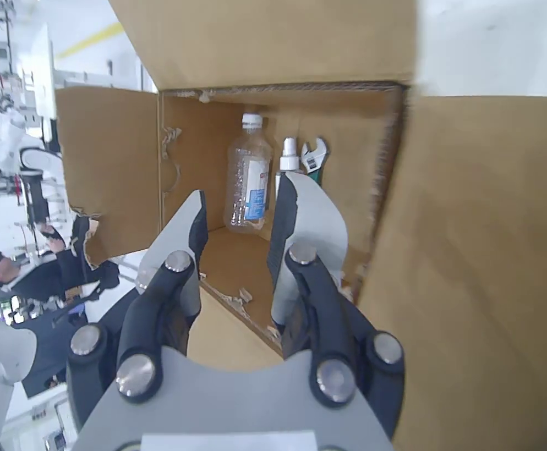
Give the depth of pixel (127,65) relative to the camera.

74.7 inches.

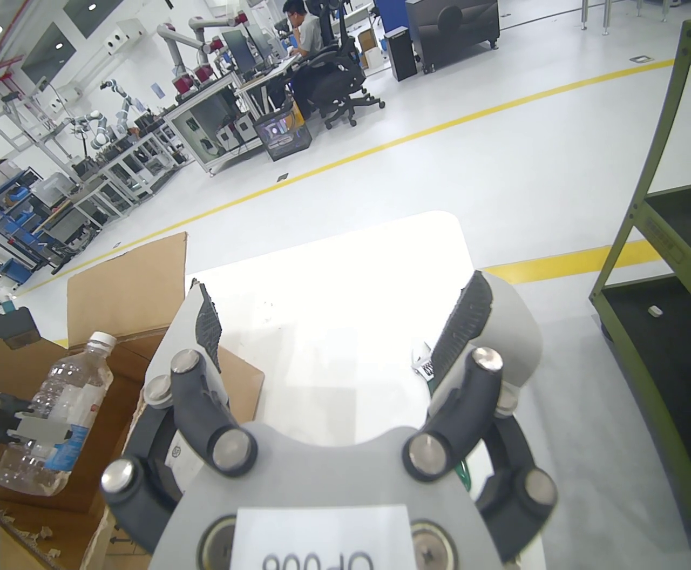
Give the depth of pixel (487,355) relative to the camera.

3.0 inches.

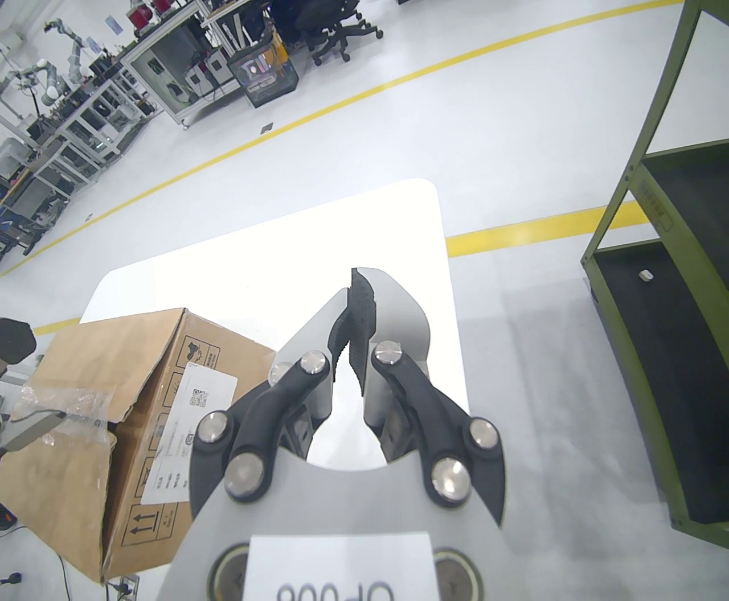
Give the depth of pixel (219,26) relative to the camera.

88.5 inches.

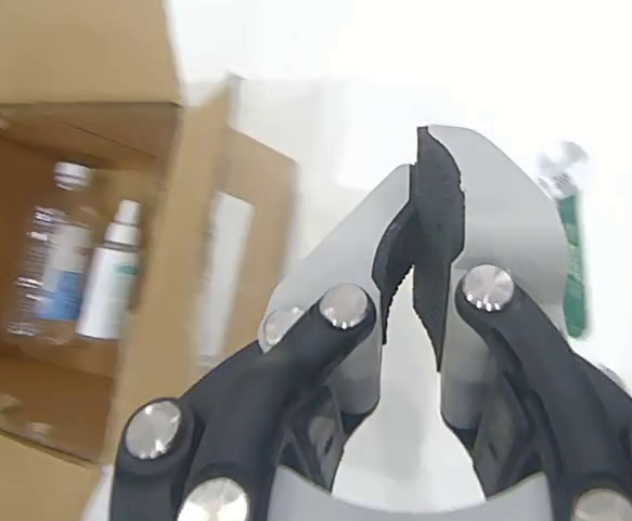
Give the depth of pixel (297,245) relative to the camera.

19.7 inches.

